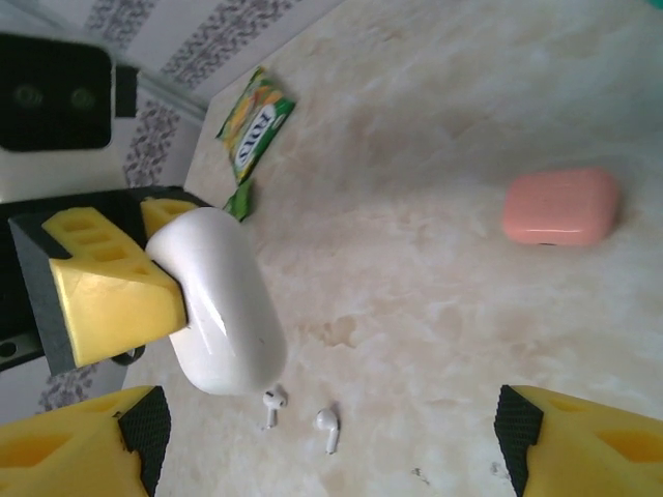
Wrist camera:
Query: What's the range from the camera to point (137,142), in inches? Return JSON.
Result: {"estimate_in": 31.1}
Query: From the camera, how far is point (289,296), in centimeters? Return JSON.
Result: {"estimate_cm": 42.0}
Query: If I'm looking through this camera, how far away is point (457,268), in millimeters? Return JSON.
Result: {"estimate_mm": 283}
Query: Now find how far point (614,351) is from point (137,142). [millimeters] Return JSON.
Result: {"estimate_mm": 830}
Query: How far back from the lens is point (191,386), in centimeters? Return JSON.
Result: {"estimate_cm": 51.6}
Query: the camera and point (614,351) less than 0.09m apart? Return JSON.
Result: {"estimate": false}
